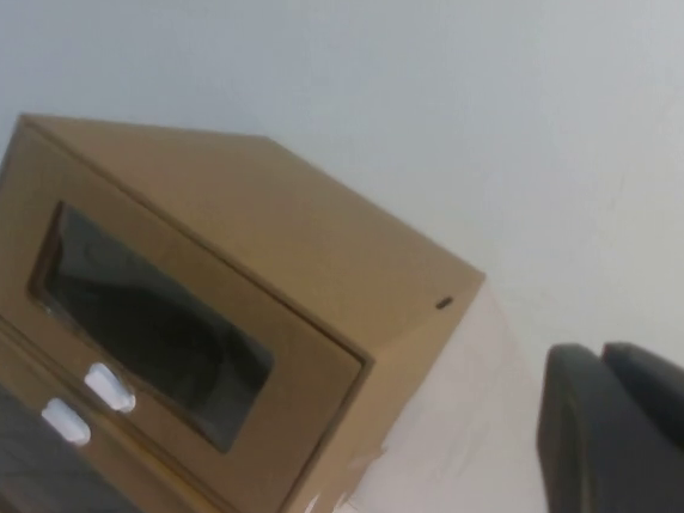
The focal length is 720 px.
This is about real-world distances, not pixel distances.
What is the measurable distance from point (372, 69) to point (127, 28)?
307 mm

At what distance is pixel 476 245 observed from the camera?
2.450 feet

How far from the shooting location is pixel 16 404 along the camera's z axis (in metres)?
0.526

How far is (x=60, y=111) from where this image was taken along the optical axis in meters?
0.898

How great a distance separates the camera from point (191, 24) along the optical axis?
32.26 inches

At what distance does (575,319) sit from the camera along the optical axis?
2.371 ft

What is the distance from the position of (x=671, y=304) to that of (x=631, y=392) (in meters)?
0.653

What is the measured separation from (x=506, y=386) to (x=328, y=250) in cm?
29.4

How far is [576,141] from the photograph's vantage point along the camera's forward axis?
70.0 centimetres

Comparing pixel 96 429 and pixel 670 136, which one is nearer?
pixel 96 429

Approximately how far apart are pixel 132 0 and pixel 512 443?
65.2 centimetres

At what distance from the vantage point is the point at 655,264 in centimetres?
69.1

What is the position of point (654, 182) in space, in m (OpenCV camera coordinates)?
(0.288, -0.069, 0.681)

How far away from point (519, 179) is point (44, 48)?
1.958 ft

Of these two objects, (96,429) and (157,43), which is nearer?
(96,429)

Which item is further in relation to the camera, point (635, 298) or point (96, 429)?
point (635, 298)

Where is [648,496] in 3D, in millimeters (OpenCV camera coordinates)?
(30, 23, 72)

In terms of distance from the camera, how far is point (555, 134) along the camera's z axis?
27.78 inches

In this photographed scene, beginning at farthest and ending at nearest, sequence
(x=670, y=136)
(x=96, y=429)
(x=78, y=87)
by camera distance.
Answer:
(x=78, y=87) → (x=670, y=136) → (x=96, y=429)

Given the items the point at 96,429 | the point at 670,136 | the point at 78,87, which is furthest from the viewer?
the point at 78,87

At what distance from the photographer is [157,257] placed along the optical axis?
1.553 feet

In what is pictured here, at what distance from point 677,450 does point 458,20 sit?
2.264 feet

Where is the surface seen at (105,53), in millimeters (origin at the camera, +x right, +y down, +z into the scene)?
(-283, -244, 863)
